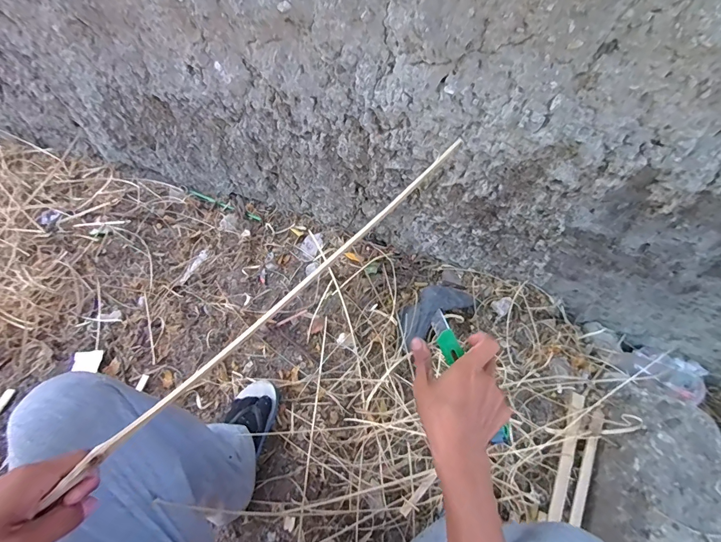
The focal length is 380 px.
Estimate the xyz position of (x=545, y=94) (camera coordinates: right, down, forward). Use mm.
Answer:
(283, -270, 578)

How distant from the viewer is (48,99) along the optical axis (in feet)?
3.308

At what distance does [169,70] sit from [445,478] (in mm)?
899

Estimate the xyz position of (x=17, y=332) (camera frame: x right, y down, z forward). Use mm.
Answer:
(-832, 148, 916)

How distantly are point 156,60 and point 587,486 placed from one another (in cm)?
121.0

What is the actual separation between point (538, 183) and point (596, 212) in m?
0.129

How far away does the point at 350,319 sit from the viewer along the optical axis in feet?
3.038

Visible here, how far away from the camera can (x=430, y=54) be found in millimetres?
592

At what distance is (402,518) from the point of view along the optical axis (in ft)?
2.406

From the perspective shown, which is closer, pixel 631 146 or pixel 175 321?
pixel 631 146

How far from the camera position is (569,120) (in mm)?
596

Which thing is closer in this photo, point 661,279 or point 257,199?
point 661,279

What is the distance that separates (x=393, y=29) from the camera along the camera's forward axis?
23.35 inches

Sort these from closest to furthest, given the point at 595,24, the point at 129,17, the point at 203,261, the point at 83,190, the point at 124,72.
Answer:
the point at 595,24 < the point at 129,17 < the point at 124,72 < the point at 203,261 < the point at 83,190

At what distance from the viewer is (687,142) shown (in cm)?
57.3

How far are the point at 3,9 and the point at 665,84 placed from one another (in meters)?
1.268

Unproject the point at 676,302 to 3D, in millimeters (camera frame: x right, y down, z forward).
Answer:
(685, 68, 819)

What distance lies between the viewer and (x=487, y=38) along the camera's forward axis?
1.835ft

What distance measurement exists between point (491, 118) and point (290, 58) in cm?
37.4

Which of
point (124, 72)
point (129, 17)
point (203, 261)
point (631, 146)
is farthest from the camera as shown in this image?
point (203, 261)

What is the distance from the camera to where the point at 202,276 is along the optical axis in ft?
3.242

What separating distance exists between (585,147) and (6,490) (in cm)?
80.8

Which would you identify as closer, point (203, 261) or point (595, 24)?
point (595, 24)
